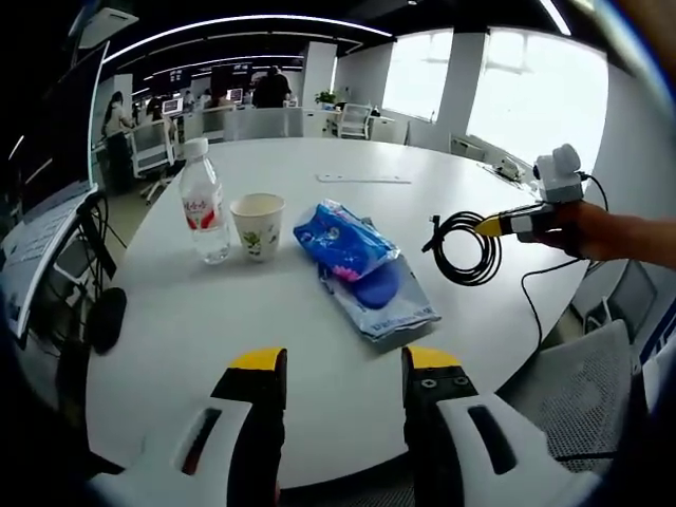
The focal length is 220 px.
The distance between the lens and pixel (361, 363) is 21.1 centimeters.
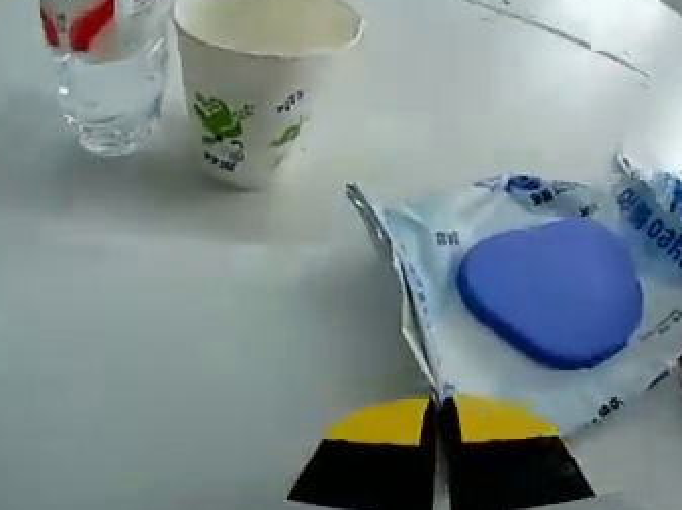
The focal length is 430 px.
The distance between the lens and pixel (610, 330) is 17.1 centimeters.
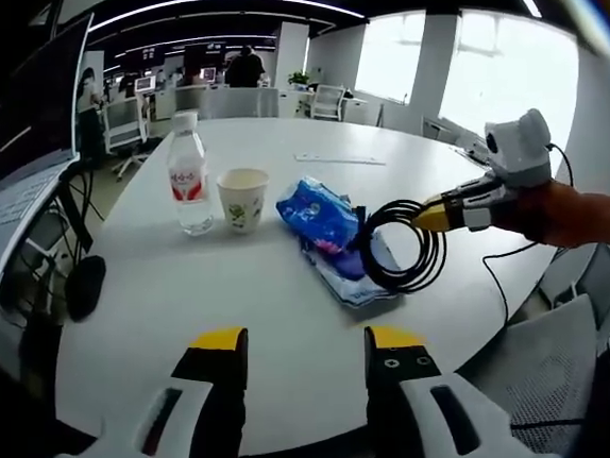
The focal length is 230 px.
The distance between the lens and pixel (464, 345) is 20.6 centimeters.
